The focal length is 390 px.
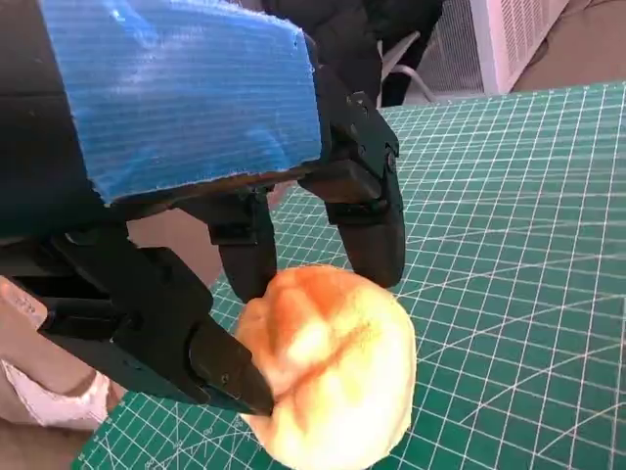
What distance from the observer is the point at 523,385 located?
0.452 feet

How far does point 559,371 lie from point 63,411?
25.75 inches

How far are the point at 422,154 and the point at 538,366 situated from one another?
0.16 meters

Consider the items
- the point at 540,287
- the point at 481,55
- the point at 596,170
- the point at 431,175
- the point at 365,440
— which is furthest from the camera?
the point at 481,55

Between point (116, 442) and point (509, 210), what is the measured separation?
0.769 ft

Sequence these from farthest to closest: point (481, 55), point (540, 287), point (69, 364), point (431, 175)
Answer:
point (481, 55)
point (69, 364)
point (431, 175)
point (540, 287)

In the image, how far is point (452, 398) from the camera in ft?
0.47

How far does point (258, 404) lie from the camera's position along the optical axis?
114mm

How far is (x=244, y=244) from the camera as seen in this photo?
0.457 feet

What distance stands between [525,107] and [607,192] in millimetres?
98

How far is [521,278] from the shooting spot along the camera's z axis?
16.8 cm

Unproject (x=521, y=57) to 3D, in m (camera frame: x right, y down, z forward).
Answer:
(0.809, -0.694, 1.464)

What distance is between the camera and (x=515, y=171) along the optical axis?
21.6 cm

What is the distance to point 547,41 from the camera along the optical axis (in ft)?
5.27

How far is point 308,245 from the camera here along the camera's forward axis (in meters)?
0.24

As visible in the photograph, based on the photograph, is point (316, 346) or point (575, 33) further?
point (575, 33)

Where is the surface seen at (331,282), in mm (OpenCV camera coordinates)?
(7, 16, 139)

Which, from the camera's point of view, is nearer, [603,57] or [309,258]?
[309,258]

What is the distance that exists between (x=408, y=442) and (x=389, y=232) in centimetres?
7.7

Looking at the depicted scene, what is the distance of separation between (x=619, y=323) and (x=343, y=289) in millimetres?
103

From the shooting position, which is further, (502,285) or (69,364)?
(69,364)

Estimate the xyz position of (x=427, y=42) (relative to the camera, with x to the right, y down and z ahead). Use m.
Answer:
(0.386, -0.648, 1.268)

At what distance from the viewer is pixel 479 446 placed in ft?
0.43
